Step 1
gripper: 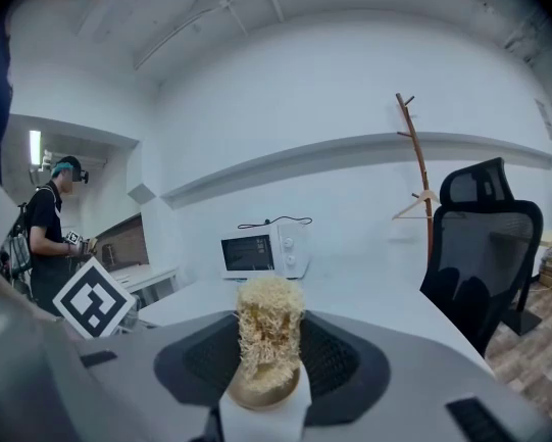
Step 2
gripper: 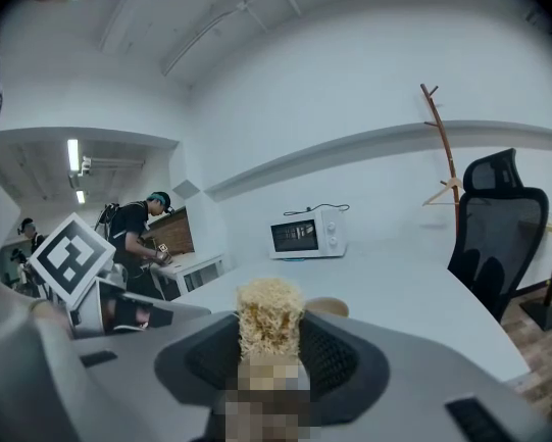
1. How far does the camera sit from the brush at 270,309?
The brush at 270,309 sits about 9.2 centimetres away.
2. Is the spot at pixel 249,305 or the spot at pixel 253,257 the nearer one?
Pretty sure it's the spot at pixel 249,305.
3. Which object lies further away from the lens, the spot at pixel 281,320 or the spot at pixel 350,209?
The spot at pixel 350,209 is more distant.
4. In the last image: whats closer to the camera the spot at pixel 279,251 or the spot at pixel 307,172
The spot at pixel 279,251 is the nearer one.
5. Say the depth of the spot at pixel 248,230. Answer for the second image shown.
Approximately 159.4 centimetres.
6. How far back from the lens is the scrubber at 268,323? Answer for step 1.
Looks like 8.7 centimetres.
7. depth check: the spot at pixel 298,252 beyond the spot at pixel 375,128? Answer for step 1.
no
